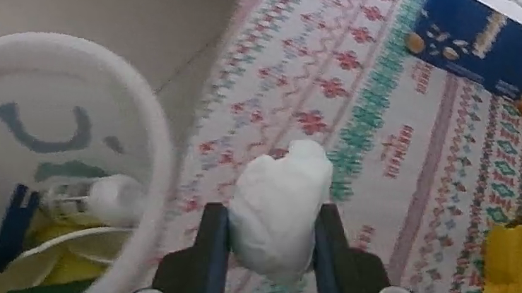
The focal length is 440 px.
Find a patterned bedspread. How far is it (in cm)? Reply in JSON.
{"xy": [358, 104], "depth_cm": 23.9}
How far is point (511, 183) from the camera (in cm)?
22.5
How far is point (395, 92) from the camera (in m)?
0.25
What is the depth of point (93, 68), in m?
0.24
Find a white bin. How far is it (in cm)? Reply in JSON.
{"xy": [4, 174], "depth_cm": 28.8}
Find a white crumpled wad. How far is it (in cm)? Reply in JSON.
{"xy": [280, 212], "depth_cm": 11.3}
